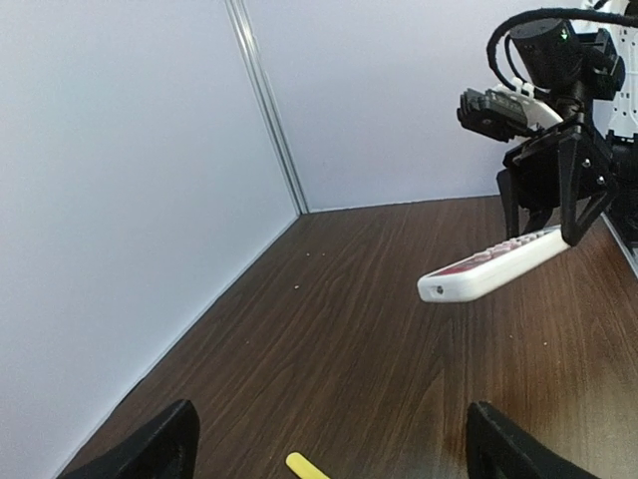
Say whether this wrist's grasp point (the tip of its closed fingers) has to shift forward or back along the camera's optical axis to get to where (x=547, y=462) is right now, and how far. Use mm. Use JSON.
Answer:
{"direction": "back", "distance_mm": 39}

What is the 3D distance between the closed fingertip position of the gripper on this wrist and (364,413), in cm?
25.2

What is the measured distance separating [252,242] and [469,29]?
676mm

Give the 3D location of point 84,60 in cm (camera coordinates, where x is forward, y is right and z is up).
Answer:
(39.6, -40.7, 31.5)

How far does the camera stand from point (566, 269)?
391 mm

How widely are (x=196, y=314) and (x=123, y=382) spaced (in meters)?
0.19

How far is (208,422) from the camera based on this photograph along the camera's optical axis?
352 millimetres

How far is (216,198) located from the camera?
2.206ft

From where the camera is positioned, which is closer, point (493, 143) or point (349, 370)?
point (349, 370)

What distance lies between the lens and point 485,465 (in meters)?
0.08

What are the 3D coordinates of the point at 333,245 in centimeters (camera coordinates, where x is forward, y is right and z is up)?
(67.7, 1.1, 0.7)

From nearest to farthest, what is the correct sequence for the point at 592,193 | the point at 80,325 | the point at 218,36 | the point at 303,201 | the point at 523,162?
the point at 592,193, the point at 523,162, the point at 80,325, the point at 218,36, the point at 303,201

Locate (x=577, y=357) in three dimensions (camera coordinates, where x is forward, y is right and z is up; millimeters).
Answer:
(274, 263, -114)

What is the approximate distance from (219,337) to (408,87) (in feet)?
2.08

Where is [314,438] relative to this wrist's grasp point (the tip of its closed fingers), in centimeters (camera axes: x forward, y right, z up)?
(20.9, -1.5, -13.7)

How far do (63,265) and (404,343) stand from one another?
0.49 m

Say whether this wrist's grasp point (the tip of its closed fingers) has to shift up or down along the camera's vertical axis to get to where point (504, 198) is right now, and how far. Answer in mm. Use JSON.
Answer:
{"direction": "up", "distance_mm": 98}

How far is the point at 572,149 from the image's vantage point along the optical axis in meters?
0.19

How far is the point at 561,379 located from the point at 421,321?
19.1cm

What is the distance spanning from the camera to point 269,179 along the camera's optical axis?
2.731 ft

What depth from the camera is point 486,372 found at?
30.7 cm

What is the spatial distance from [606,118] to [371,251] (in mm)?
588

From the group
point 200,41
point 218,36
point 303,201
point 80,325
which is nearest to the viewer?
point 80,325

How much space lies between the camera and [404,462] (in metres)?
0.25

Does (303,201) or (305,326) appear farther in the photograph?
(303,201)

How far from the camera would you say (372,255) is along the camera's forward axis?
59.5 centimetres

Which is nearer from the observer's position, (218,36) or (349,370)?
(349,370)
